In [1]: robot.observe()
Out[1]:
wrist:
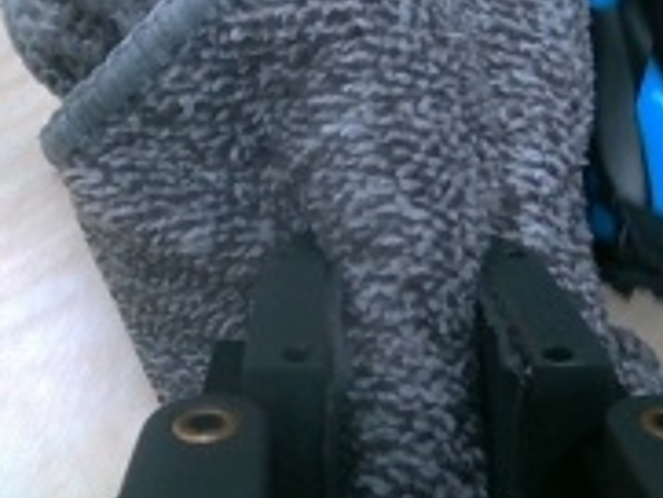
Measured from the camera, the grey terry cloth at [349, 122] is 0.086 m away.
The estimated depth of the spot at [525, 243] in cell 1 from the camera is 0.094 m.
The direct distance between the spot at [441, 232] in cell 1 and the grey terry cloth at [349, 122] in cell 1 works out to 0.015 m.
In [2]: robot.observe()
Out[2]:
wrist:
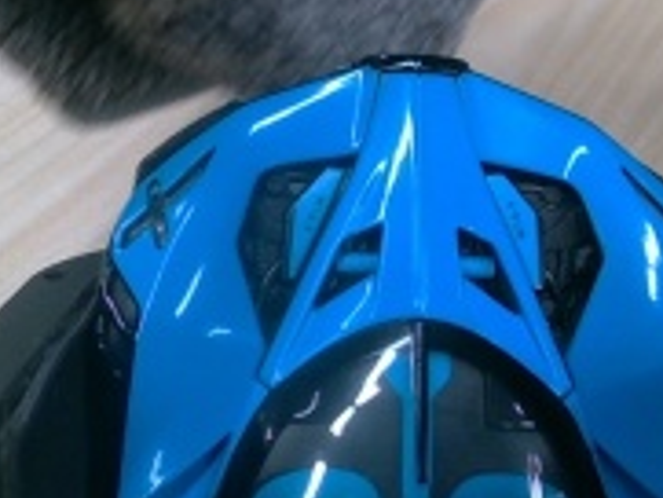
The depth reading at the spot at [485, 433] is 0.070 m.
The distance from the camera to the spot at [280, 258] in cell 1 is 0.089 m.
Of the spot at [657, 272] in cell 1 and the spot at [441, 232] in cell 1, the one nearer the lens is the spot at [441, 232] in cell 1.
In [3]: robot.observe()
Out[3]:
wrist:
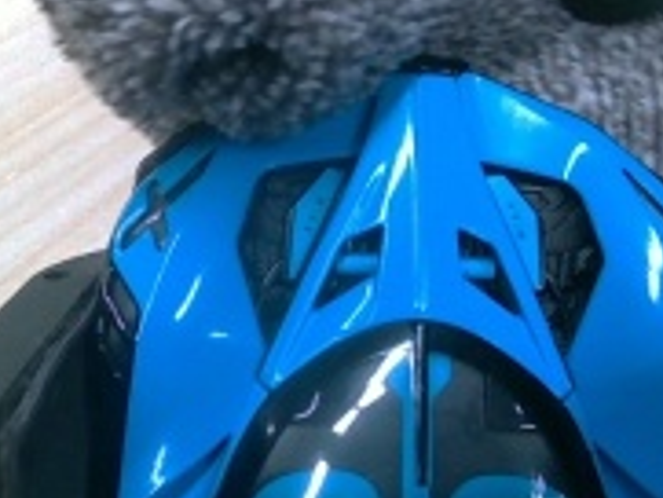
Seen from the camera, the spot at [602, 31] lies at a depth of 0.107 m.
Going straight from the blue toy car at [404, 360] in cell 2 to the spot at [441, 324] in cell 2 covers 0.005 m.
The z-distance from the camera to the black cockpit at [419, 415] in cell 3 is 0.070 m.
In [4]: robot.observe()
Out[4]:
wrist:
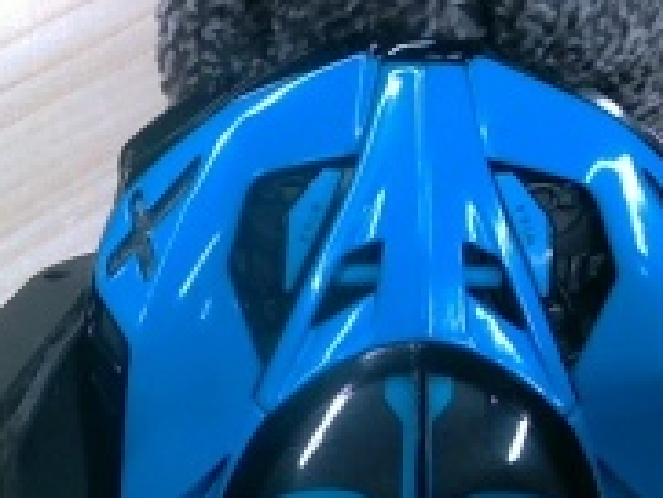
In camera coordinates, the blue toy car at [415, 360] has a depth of 0.070 m.
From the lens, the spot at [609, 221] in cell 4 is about 0.073 m away.
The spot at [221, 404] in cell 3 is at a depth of 0.069 m.
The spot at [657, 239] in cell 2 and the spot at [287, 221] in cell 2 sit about 0.034 m from each other.
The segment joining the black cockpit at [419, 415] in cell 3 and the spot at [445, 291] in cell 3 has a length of 0.011 m.
